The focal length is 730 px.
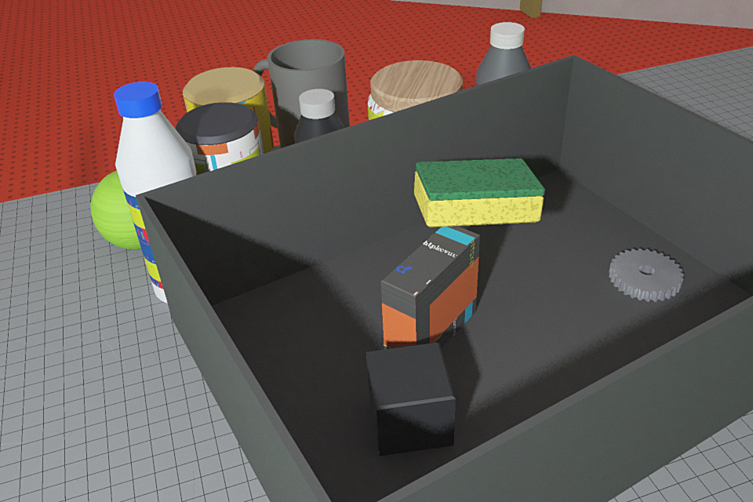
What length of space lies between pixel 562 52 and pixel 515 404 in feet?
7.213

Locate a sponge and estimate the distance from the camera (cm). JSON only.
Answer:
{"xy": [478, 192], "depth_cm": 51.8}

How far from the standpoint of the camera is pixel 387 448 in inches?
18.27

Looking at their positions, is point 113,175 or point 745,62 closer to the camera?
point 113,175

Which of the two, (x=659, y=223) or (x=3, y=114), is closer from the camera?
(x=659, y=223)

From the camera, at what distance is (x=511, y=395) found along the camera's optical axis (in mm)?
504

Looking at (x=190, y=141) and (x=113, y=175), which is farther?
(x=113, y=175)

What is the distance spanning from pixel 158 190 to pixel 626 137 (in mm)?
390

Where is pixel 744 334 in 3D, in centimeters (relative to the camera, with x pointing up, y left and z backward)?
(-4.7, -20.8, -41.3)

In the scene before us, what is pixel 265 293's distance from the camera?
59.8cm

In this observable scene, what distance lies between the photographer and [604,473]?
0.414m

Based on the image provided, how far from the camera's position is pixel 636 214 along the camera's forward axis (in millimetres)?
652

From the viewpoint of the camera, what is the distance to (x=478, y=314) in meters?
0.568

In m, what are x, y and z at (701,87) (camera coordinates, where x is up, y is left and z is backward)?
(0.191, -0.380, -0.856)

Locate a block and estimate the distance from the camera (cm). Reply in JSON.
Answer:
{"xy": [411, 398], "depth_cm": 44.4}

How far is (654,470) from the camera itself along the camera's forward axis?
0.453 metres

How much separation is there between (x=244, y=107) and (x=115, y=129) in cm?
174.9

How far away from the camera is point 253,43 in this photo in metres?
2.663

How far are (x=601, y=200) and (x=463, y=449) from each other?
313 mm
